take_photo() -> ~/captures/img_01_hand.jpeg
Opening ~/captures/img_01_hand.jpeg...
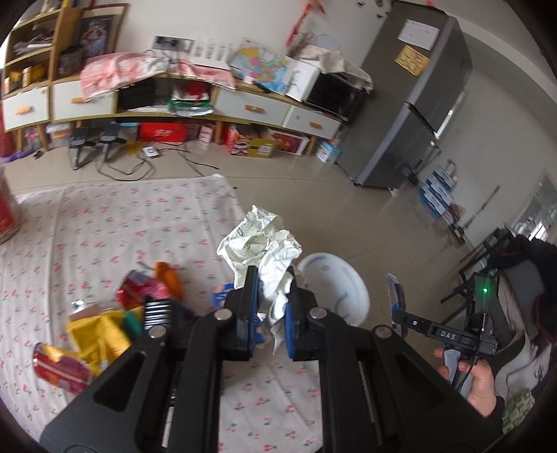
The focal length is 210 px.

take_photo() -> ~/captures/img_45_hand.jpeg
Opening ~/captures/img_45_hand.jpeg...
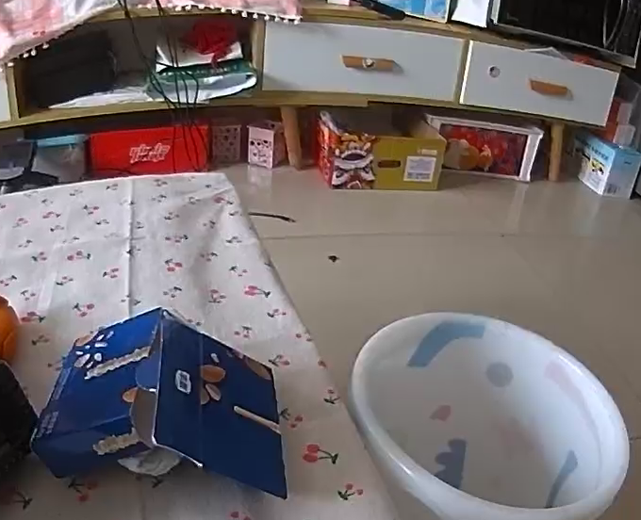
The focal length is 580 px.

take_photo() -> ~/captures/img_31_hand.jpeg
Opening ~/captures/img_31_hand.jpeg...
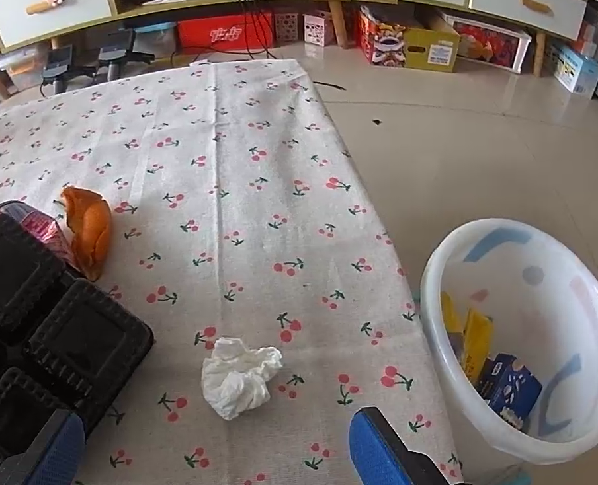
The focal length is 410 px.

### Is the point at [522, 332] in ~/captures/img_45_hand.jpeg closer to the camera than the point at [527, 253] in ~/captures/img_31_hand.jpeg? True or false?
False.

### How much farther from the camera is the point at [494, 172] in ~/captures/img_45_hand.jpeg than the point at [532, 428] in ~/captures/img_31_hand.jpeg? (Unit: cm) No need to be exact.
124 cm.

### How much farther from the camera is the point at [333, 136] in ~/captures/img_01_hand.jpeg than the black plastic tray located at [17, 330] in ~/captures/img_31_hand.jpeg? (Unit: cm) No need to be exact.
146 cm.

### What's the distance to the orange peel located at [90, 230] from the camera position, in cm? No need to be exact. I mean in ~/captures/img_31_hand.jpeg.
~24 cm.

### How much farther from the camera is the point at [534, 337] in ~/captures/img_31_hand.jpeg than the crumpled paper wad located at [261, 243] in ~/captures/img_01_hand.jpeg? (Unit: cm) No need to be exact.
21 cm.

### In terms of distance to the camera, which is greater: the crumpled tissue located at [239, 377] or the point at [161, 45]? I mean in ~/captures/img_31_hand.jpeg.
The point at [161, 45].

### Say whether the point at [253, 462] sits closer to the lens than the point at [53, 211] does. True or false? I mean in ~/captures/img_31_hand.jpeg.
True.

